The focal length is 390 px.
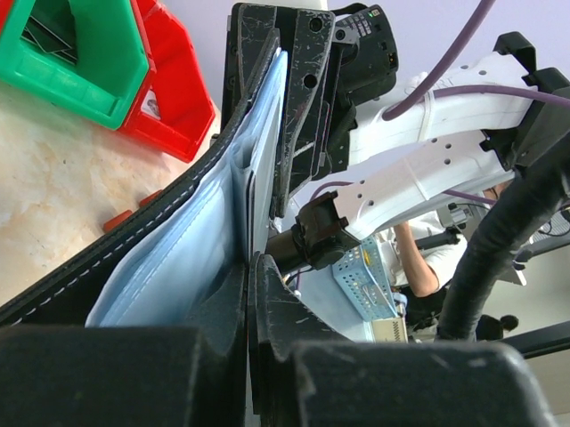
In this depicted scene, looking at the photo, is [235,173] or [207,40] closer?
[235,173]

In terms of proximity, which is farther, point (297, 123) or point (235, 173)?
point (297, 123)

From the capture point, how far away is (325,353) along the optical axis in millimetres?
34

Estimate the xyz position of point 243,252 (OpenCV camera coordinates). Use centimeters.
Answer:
(-1.5, 1.4, 13.5)

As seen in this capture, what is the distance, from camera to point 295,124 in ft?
0.695

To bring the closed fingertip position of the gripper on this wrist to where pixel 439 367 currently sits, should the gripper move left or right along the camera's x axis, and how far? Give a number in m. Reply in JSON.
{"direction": "right", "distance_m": 0.025}

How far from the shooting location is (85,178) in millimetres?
328

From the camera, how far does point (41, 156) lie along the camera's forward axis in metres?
0.292

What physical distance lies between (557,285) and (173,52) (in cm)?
503.8

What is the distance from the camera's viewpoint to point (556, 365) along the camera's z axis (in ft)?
12.969

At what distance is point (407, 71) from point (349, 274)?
1.498ft

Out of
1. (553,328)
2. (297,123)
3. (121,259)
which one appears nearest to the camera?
(121,259)

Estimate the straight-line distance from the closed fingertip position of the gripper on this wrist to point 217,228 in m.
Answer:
0.036

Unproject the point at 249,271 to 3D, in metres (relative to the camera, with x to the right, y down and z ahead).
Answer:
(-0.012, 0.019, 0.124)

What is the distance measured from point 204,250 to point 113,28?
34.6 centimetres

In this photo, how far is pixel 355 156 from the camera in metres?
0.389

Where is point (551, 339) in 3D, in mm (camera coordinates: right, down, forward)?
(2658, 1263, 4036)

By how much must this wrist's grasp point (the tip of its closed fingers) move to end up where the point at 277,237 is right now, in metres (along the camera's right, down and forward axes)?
(-0.001, 0.017, 0.442)

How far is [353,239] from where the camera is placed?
528 mm

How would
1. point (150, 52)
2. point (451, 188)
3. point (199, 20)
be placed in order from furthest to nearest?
point (199, 20) > point (451, 188) > point (150, 52)

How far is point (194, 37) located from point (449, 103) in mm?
513

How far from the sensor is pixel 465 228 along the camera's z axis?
1.180 m

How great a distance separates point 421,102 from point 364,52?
9.8 centimetres

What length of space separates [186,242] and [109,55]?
0.332m

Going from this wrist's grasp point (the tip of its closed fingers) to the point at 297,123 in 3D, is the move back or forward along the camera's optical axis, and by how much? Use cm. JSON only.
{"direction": "forward", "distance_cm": 6.4}

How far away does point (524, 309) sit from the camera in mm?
4353

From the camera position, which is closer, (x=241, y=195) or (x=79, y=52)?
(x=241, y=195)
